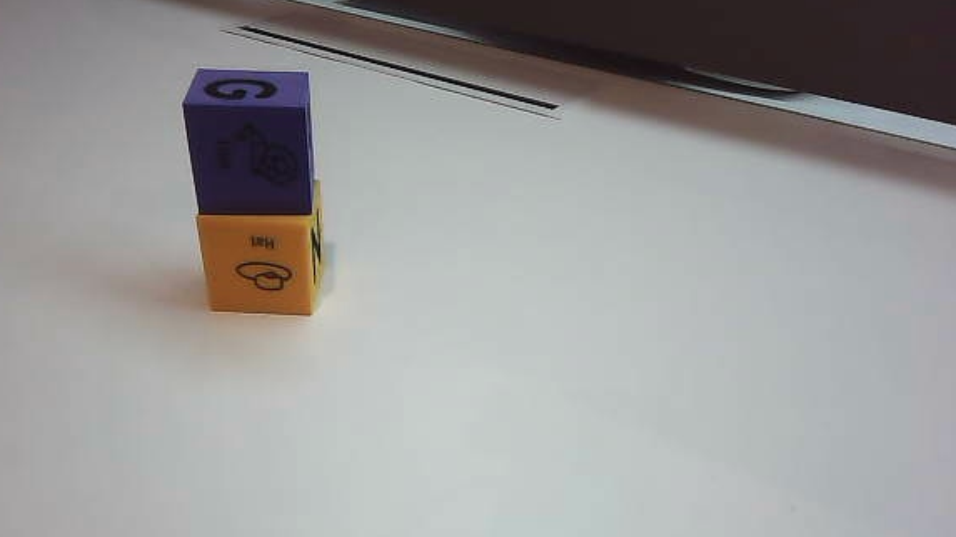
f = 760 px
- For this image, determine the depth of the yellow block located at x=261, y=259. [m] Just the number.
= 0.358
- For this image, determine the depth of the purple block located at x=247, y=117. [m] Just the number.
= 0.322
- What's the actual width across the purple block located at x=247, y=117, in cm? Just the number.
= 5.2
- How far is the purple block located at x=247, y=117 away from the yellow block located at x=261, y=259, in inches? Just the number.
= 2.6
